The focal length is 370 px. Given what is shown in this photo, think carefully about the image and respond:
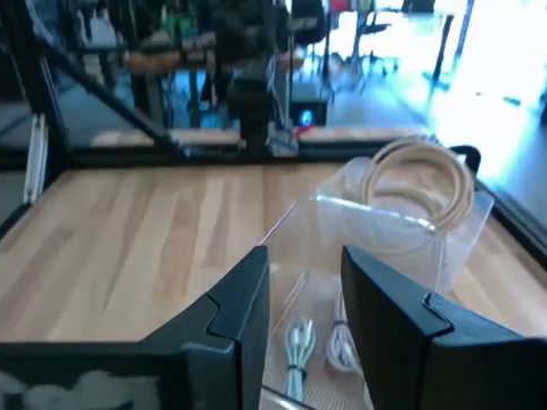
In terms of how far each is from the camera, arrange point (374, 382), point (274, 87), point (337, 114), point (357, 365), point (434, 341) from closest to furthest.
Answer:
point (434, 341)
point (374, 382)
point (357, 365)
point (274, 87)
point (337, 114)

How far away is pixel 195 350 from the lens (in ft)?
0.125

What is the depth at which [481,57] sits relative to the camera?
13.720 ft

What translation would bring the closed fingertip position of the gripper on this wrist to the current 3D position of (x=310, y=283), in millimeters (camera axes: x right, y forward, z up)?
(32, 329, -74)

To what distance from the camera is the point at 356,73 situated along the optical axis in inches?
150.64

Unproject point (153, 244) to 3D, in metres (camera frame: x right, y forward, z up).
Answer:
(-0.162, 0.502, -0.053)

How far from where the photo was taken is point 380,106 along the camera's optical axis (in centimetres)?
345.7

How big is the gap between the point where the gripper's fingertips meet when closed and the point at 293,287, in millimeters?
334

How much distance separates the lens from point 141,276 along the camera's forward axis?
0.449 metres

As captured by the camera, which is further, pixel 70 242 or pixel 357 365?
pixel 70 242

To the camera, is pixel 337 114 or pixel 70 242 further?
pixel 337 114

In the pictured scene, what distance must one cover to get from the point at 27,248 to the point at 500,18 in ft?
16.043

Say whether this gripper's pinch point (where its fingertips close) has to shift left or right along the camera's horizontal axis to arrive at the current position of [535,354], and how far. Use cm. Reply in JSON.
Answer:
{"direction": "right", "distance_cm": 1.7}

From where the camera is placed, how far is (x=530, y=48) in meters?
3.979

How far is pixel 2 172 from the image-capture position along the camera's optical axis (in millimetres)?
679

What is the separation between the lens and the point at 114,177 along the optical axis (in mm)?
658

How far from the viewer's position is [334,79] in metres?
3.798

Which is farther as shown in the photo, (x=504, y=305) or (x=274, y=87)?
(x=274, y=87)

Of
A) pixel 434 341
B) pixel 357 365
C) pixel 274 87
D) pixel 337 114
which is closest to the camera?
pixel 434 341

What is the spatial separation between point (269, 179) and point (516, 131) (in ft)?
10.431

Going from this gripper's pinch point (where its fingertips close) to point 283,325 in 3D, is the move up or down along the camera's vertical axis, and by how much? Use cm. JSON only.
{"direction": "down", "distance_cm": 10.7}

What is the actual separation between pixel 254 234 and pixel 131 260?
16.4 centimetres

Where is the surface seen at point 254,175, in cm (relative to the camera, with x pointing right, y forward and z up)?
(-3.3, 65.9, 5.1)

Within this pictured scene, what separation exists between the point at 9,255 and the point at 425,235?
52.0 cm

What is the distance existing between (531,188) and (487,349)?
273.0cm

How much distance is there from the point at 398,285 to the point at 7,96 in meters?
4.253

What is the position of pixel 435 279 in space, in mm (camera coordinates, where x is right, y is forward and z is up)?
(187, 422, -86)
